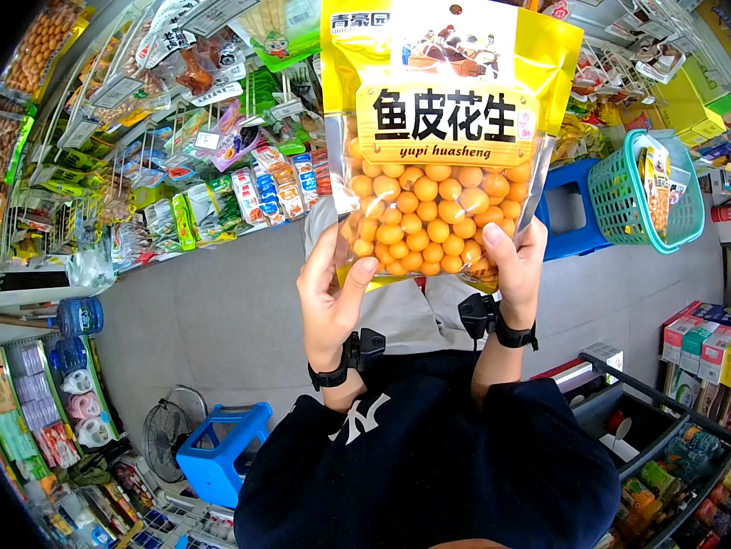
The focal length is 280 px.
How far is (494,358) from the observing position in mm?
331

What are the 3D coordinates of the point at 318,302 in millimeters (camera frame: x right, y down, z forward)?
(-38, 23, 229)

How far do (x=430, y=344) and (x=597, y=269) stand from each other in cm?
113.8

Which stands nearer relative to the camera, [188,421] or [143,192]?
[143,192]

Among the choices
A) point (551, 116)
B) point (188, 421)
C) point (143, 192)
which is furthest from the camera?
point (188, 421)

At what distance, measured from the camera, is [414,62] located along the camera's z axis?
128mm

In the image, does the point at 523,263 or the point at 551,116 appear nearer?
the point at 551,116

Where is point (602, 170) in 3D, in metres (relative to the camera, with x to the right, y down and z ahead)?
(0.626, -0.277, 0.509)

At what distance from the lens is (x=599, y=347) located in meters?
1.000

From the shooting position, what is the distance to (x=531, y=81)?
11.7cm

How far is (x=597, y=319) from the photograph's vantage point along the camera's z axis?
3.430 feet

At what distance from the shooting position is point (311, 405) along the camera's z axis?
1.282 ft

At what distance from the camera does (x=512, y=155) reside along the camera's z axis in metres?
0.147

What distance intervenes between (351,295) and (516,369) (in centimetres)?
26.3

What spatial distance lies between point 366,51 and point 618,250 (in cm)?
155.6

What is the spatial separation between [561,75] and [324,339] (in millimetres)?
283

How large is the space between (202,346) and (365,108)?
146.8cm

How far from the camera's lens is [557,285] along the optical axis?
104.1 cm

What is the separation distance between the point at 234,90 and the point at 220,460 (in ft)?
3.760

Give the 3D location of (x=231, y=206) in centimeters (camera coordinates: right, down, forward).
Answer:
(-47.7, -23.5, 89.4)

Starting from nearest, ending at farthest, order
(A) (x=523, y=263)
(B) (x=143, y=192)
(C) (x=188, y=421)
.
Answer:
1. (A) (x=523, y=263)
2. (B) (x=143, y=192)
3. (C) (x=188, y=421)

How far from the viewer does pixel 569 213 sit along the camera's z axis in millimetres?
1022
